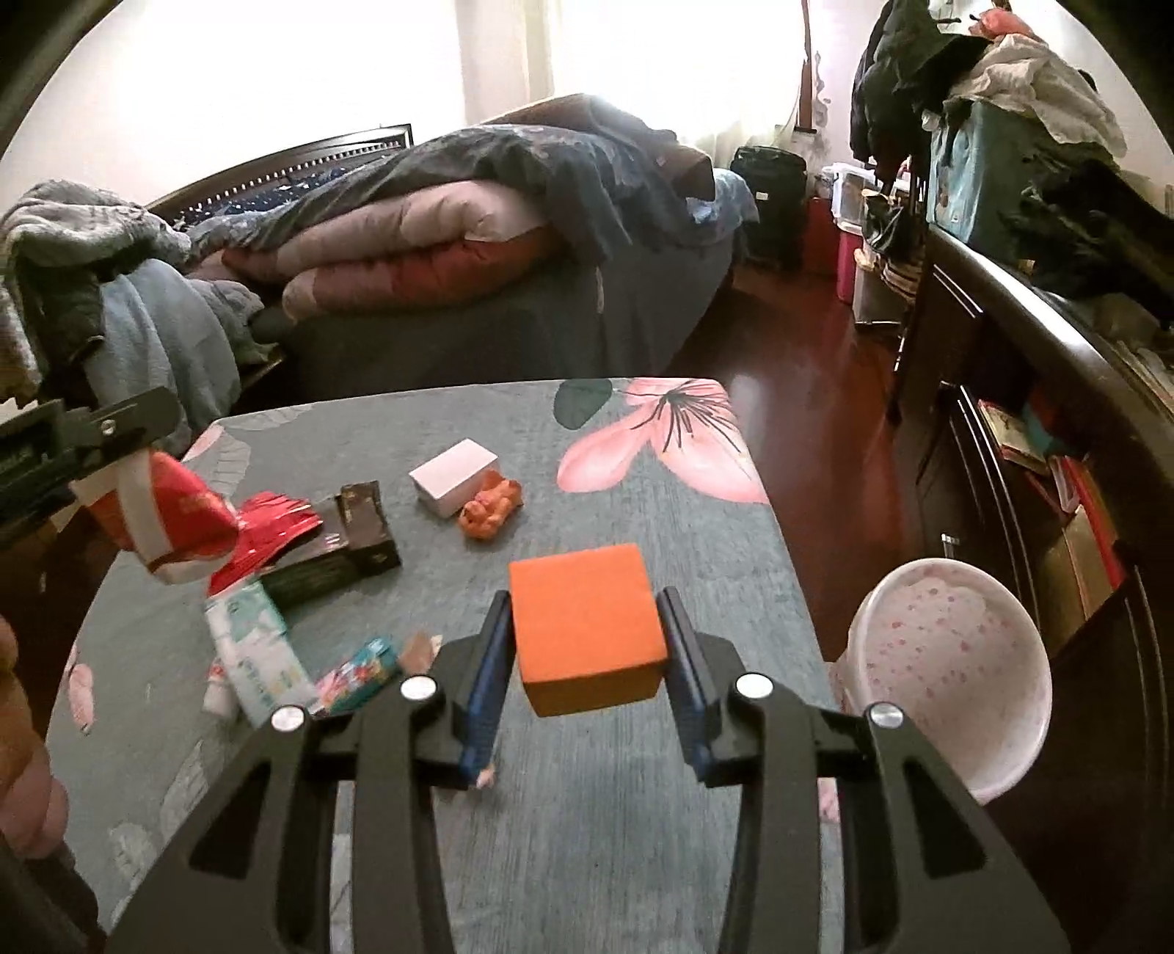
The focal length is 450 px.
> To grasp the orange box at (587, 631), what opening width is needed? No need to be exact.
Approximately 33 millimetres.
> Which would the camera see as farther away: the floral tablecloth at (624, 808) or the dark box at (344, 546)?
The dark box sits farther back.
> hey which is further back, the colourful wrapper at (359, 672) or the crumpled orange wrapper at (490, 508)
The crumpled orange wrapper is farther.
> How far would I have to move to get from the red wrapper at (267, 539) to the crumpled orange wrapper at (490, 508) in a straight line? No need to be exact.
I'd say 138 millimetres.
